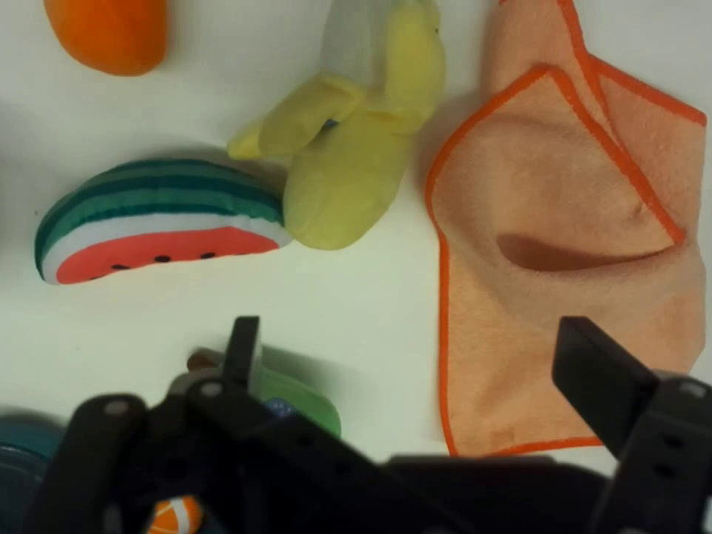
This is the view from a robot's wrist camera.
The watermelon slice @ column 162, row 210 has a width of 5.0 centimetres.
